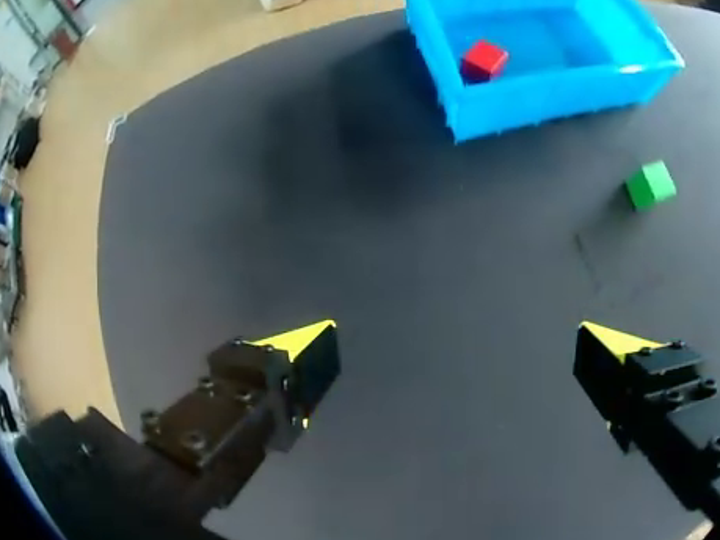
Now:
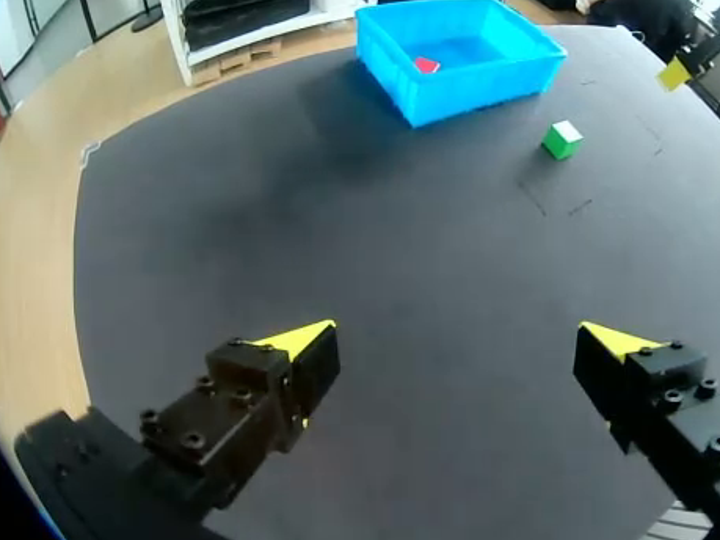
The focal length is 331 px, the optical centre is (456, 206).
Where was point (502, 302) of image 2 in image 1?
[504, 394]
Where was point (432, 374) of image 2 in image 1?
[405, 446]
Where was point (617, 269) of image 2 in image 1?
hidden
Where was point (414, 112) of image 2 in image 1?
[457, 126]
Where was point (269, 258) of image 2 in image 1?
[264, 290]
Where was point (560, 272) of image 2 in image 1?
hidden
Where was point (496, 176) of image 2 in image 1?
[549, 229]
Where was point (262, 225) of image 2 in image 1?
[262, 249]
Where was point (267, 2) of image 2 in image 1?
out of view
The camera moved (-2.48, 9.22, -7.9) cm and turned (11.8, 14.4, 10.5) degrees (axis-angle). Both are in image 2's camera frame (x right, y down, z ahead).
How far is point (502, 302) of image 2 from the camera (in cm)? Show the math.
Same point in image 1: (504, 394)
Lens distortion: too large to triangulate
Estimated depth ≈ 26.1 cm
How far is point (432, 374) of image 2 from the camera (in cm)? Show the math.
Same point in image 1: (405, 446)
Lens distortion: too large to triangulate
Estimated depth ≈ 21.9 cm
